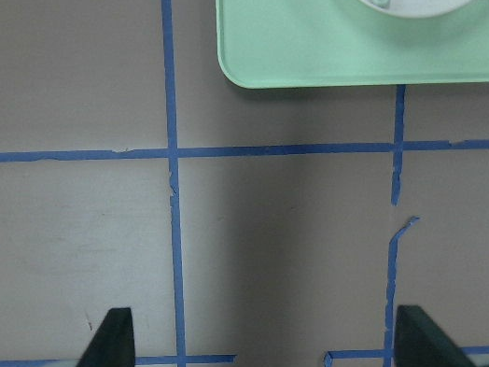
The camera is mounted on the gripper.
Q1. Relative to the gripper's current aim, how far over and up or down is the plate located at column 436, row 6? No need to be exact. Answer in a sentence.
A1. The in-plane displacement between the gripper axis and the plate located at column 436, row 6 amounts to 19cm to the right and 19cm up.

